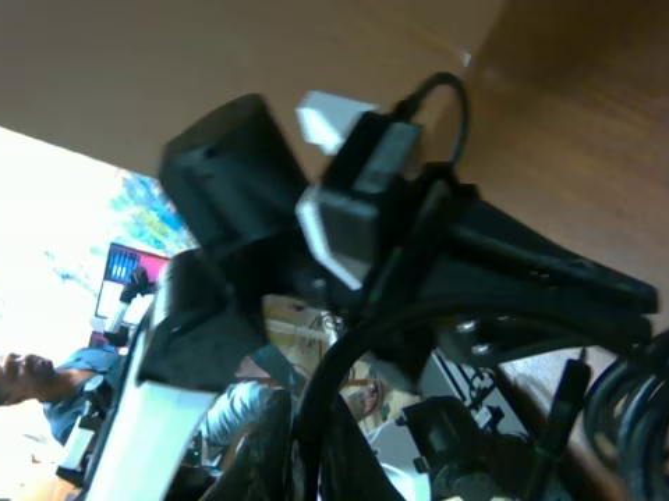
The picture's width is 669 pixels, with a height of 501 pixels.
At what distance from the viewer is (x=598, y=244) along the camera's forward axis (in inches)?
19.79

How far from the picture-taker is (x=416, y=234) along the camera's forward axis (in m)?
0.194

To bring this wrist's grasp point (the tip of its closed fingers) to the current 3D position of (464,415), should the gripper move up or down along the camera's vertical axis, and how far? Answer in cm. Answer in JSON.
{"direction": "down", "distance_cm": 12.0}

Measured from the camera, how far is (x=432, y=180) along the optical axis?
0.714 feet

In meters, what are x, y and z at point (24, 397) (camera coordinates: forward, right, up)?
(1.436, -1.029, -0.488)

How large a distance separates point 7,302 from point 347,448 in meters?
2.934

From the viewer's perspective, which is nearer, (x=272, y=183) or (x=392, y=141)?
(x=392, y=141)

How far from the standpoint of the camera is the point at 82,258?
234.5 cm

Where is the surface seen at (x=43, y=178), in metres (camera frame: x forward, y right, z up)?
(2.104, -1.407, 0.347)

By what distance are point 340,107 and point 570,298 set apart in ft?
0.368

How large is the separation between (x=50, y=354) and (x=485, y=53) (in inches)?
110.87

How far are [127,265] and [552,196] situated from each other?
219.0 cm

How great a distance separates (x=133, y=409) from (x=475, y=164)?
0.609 m

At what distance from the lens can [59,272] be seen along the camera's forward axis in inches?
92.67

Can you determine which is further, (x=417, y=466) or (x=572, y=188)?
(x=572, y=188)

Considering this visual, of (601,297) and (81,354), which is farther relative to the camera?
(81,354)

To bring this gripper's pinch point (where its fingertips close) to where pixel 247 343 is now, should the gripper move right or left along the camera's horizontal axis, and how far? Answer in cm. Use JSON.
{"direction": "left", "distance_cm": 4.5}

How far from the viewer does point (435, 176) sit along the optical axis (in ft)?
0.720

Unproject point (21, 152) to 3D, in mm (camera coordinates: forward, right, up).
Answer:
(2025, -1464, 460)

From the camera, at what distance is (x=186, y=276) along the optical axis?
0.268 meters

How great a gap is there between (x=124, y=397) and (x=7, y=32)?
626 mm

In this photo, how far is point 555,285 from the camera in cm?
17.9

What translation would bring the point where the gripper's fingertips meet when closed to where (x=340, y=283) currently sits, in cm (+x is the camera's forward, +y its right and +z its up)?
(12.8, 0.8, 1.9)

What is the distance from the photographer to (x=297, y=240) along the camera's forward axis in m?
0.242

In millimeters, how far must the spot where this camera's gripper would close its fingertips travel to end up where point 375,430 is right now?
362

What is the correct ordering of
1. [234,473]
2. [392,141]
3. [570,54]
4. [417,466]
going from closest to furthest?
[234,473], [392,141], [417,466], [570,54]

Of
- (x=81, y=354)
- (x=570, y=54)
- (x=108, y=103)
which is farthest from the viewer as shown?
(x=81, y=354)
